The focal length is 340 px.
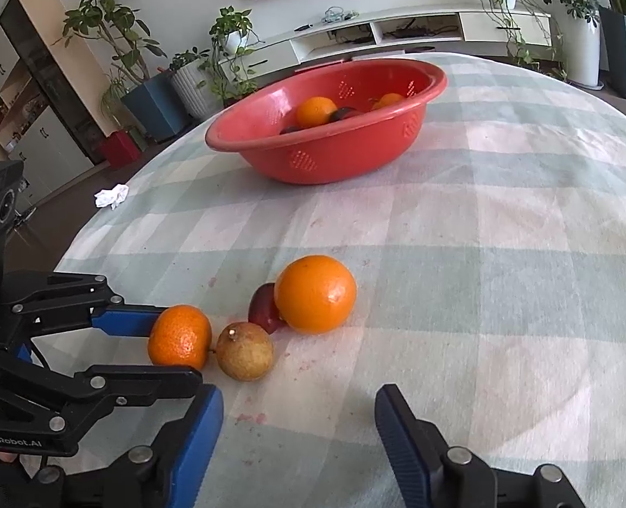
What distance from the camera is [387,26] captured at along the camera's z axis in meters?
1.706

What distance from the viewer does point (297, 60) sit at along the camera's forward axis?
6.013 ft

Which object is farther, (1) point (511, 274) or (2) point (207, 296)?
(2) point (207, 296)

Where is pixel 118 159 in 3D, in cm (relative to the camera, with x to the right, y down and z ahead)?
(-169.1, -90.9, 251.2)

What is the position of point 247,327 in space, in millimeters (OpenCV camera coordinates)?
(-29, 32, 141)

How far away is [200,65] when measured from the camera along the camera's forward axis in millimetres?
1981

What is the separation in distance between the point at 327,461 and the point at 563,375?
10.4cm

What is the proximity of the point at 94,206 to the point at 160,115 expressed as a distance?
2.870 feet

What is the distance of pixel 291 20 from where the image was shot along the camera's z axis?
1894 mm

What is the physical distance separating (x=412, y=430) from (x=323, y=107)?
0.284m

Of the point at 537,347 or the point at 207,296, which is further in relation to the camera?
the point at 207,296

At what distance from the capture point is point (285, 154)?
0.206m

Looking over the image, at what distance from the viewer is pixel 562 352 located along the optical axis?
0.107 metres

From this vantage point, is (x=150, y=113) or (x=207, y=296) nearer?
(x=207, y=296)

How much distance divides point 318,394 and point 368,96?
285mm

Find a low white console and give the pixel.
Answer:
(409, 30)

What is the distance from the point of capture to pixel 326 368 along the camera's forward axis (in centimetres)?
14.1

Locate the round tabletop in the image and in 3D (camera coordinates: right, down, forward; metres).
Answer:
(540,235), at (0.125, -0.016, 0.153)

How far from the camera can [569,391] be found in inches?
3.74
